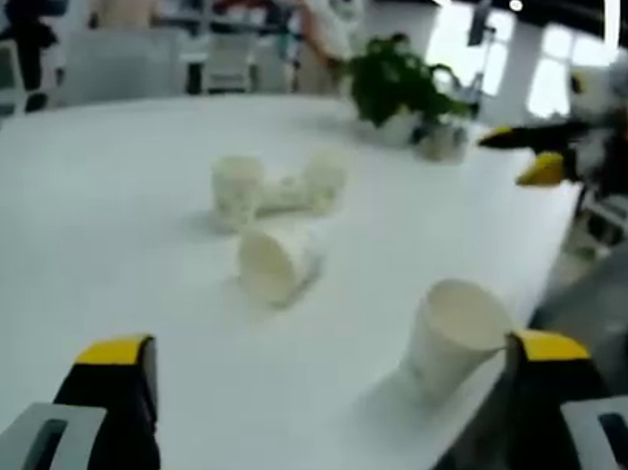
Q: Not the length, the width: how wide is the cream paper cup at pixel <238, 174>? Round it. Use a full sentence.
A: The span of the cream paper cup at pixel <238, 174> from edge to edge is 6 cm.
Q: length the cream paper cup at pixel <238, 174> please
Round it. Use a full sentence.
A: The longest measurement of the cream paper cup at pixel <238, 174> is around 10 cm.
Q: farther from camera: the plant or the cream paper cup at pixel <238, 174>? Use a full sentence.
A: From the camera's viewpoint, the farther of the plant and the cream paper cup at pixel <238, 174> is the plant.
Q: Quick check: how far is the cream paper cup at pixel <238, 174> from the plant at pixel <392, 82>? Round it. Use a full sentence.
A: Measured in 3D, the distance from the cream paper cup at pixel <238, 174> to the plant at pixel <392, 82> is 56 cm.
